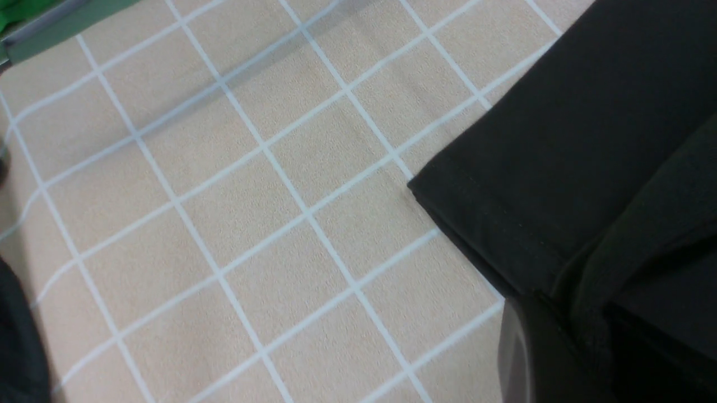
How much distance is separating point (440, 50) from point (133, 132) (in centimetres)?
15.4

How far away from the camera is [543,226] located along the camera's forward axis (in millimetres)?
210

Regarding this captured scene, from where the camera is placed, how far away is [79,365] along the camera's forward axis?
0.221 meters

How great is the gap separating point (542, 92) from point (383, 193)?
0.083 m

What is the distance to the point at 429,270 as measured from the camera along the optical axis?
214 millimetres

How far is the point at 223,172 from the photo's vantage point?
24.1cm

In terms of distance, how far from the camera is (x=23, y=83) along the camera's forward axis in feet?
0.870

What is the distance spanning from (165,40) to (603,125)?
0.215 meters

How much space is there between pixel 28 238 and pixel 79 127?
58 millimetres

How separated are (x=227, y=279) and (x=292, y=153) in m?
0.065

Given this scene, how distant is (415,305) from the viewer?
0.692ft

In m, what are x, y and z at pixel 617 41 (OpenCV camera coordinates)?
(0.114, -0.074, 0.225)

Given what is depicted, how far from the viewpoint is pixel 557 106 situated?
0.729 ft

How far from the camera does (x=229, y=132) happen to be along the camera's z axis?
0.246m

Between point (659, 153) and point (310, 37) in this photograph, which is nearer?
point (659, 153)

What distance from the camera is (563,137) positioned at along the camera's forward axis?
218mm

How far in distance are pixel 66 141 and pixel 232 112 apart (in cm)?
8.3

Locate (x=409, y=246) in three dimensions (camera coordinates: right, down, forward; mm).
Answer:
(21, 17, 218)

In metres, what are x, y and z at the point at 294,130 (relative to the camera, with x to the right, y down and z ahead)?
(-0.031, -0.037, 0.241)
